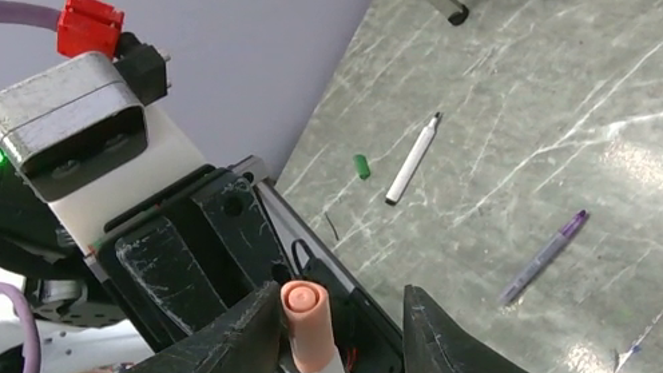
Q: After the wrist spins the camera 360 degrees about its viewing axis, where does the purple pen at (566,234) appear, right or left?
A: right
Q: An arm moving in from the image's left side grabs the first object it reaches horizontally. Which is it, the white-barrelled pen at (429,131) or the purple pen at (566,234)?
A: the white-barrelled pen
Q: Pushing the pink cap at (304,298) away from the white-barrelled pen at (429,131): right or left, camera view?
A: left
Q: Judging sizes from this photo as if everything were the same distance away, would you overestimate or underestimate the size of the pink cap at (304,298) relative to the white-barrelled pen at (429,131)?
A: overestimate
